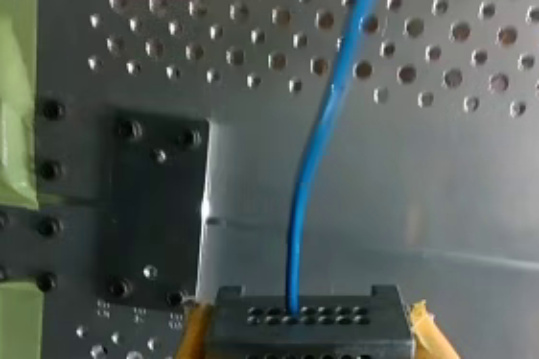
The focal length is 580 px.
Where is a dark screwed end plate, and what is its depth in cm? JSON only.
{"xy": [148, 208], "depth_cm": 28.8}
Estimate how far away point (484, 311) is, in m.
0.274
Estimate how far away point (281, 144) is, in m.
0.276
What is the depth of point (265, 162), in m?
0.278
